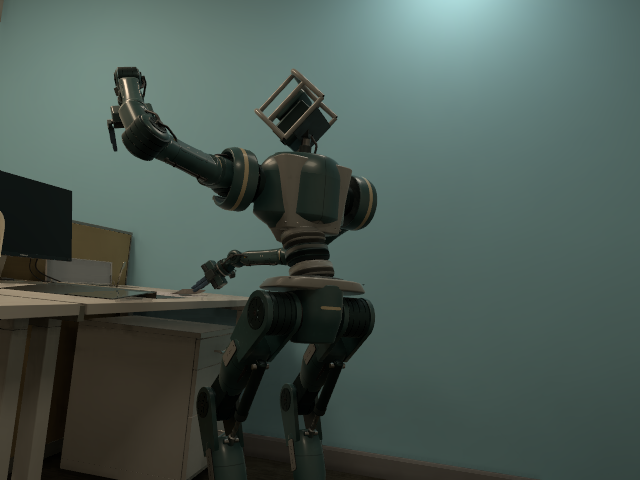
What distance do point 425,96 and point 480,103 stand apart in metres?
0.25

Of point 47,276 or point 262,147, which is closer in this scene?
point 47,276

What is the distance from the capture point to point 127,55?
2.78 metres

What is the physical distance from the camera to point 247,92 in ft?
8.53

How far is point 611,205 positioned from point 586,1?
93.9cm

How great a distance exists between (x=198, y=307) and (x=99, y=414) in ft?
2.54

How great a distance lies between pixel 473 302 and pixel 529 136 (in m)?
0.79

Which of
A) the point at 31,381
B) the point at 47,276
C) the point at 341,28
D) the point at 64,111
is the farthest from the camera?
the point at 64,111

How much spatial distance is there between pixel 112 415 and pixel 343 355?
1093 millimetres

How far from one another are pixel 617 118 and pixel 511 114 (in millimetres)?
439

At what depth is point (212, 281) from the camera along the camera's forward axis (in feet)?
6.50

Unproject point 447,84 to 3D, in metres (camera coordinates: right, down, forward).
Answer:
(0.601, -0.733, 2.383)

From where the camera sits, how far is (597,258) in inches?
85.23

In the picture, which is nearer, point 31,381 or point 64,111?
point 31,381

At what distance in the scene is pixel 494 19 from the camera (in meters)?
2.37

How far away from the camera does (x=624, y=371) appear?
2097 millimetres

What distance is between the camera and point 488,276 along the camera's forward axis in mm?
2252

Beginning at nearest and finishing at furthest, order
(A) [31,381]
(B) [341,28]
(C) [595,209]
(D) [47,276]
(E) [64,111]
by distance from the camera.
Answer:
(A) [31,381] → (D) [47,276] → (C) [595,209] → (B) [341,28] → (E) [64,111]

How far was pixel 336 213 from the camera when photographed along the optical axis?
1.48 metres

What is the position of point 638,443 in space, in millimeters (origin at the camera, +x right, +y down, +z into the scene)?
(1296, 828, 2058)

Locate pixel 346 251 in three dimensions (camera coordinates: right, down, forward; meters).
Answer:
(0.126, 0.055, 2.401)

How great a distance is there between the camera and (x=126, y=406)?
2.01 m
